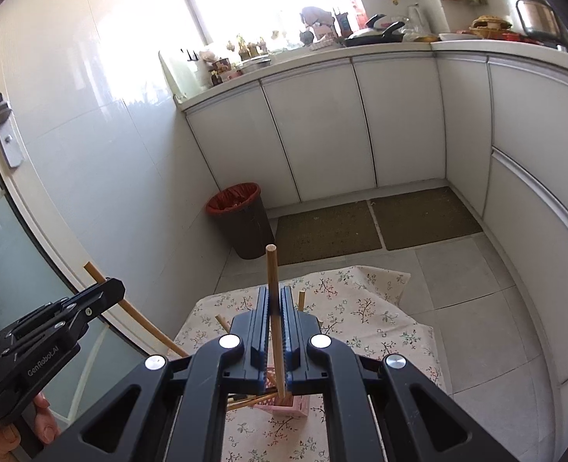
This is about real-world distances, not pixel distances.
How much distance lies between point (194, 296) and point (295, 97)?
93.5 cm

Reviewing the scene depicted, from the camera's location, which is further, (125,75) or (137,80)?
(137,80)

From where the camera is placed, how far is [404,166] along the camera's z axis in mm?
1057

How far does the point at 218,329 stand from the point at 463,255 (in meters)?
0.922

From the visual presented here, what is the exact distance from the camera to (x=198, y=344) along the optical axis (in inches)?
20.65

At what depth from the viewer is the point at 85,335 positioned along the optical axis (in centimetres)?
33.9

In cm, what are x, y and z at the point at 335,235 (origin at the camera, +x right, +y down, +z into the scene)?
(24.1, 2.2, 110.0)

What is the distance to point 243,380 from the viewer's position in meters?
0.063

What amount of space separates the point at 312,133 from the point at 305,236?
487 millimetres

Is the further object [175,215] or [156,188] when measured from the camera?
[175,215]

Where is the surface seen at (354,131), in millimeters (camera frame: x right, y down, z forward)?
(320, -447, 984)

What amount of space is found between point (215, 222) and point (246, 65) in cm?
97.8

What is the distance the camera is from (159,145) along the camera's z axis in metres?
0.814

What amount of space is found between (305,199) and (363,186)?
0.311 m

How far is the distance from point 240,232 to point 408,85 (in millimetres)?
1012

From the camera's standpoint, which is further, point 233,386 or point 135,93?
point 135,93

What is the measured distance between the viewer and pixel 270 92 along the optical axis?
91.4 cm

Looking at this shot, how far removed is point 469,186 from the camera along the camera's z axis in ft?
2.658

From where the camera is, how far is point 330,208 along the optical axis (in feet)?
4.212

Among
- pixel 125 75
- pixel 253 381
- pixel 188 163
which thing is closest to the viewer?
pixel 253 381

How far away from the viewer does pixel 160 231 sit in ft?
2.569

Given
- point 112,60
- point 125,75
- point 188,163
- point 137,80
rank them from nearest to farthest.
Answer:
point 112,60 < point 125,75 < point 137,80 < point 188,163

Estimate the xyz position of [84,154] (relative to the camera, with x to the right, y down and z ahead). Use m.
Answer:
(-0.560, -0.223, 0.476)
